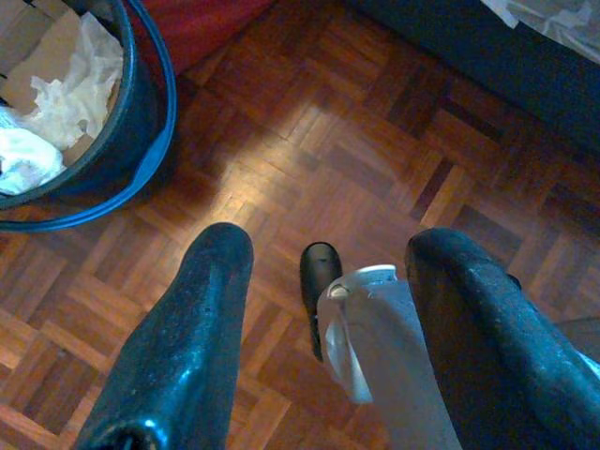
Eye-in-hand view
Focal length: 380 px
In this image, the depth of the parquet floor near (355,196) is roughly 25 inches.
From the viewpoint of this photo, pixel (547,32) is 18 inches away.
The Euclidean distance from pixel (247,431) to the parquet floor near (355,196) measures 17 inches.
